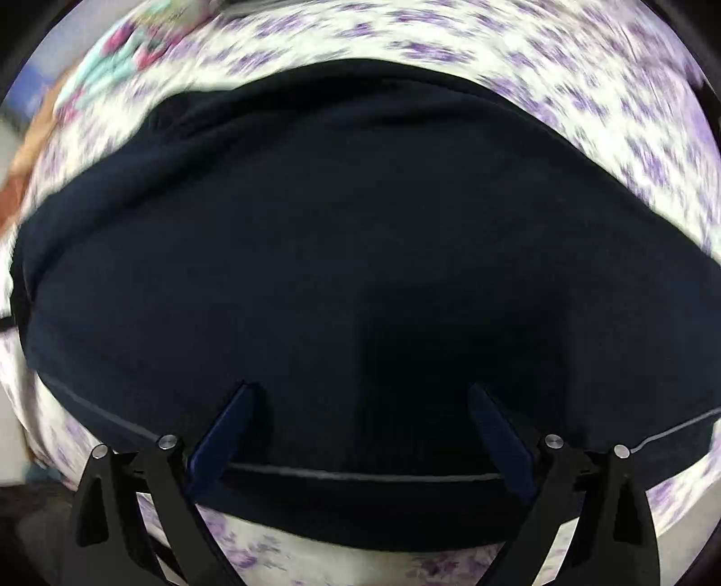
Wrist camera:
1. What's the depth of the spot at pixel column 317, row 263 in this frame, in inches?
I'd estimate 4.4in.
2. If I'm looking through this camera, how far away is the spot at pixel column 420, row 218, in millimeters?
That's 112mm.
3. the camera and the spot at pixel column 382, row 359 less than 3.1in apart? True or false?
False.
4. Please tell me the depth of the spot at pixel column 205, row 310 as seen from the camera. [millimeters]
That's 112mm.
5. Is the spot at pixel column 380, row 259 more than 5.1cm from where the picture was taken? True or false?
True.
